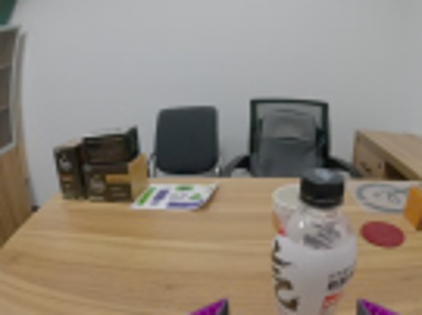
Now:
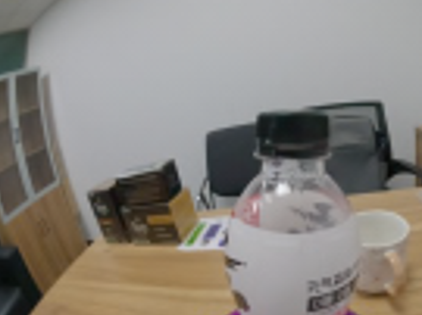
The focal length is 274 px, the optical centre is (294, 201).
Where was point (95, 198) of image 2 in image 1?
[60, 154]
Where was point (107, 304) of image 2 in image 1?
[65, 249]
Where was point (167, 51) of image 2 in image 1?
[138, 26]
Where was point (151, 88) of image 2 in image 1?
[116, 60]
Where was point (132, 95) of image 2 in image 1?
[97, 63]
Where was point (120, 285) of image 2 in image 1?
[77, 234]
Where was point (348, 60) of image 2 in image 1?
[304, 60]
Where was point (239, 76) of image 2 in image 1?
[199, 59]
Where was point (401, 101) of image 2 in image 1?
[348, 105]
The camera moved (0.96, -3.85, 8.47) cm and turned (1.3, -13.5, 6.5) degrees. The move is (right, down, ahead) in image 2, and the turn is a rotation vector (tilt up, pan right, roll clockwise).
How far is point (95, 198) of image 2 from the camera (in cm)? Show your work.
In image 1: (60, 154)
Lens distortion: too large to triangulate
Depth by eye ≈ 52.8 cm
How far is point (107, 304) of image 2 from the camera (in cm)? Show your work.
In image 1: (65, 249)
Lens distortion: too large to triangulate
Depth by eye ≈ 37.8 cm
